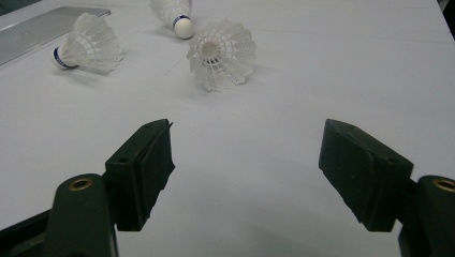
the white plastic shuttlecock @ x=221, y=56 width: 0.064 metres
the white plastic shuttlecock @ x=221, y=56 observed depth: 0.226 metres
